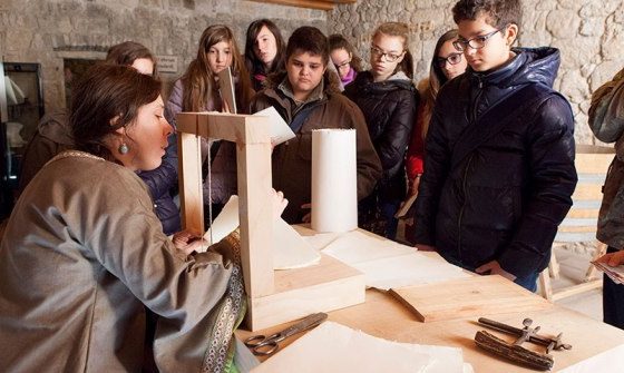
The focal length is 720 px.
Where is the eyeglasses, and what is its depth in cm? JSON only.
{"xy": [475, 40], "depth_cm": 191.5}
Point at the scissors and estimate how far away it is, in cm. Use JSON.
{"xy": [273, 340], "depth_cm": 138.5}
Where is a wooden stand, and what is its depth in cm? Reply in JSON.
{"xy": [260, 224], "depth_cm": 143.6}
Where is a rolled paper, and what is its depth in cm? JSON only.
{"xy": [334, 180], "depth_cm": 201.3}
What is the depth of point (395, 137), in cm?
277.7
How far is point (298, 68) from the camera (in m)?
2.478
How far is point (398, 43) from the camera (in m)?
2.858
